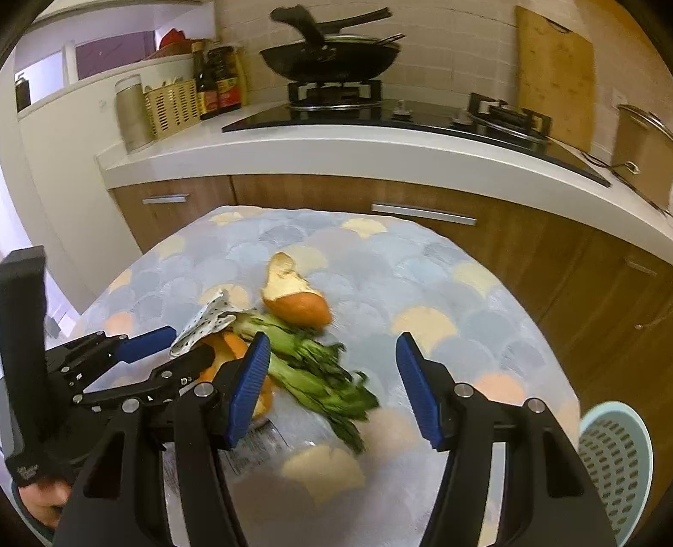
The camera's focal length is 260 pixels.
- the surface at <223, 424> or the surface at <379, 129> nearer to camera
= surface at <223, 424>
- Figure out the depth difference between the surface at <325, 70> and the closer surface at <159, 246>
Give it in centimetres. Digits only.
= 7.7
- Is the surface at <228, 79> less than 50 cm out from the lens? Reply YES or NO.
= NO
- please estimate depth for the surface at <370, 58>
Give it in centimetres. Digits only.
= 38.4
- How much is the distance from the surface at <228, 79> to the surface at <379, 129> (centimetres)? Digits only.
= 65.7
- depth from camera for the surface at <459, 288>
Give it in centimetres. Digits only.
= 25.5
